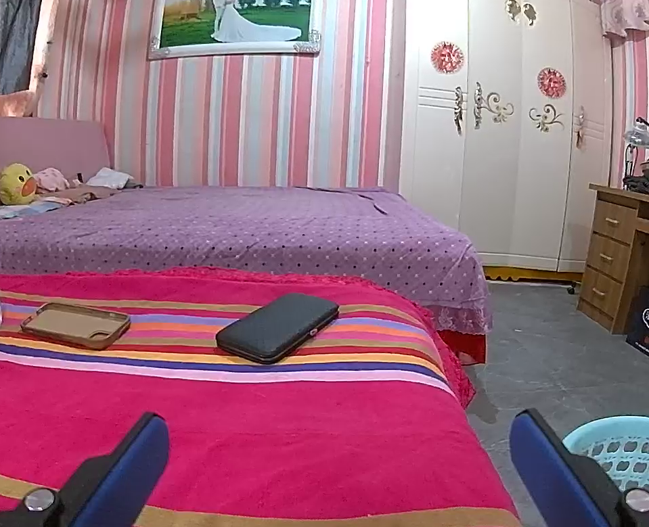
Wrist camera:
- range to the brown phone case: 0.454m.
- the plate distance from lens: Not in this picture.
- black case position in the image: column 277, row 325
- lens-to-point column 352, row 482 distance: 0.250m.
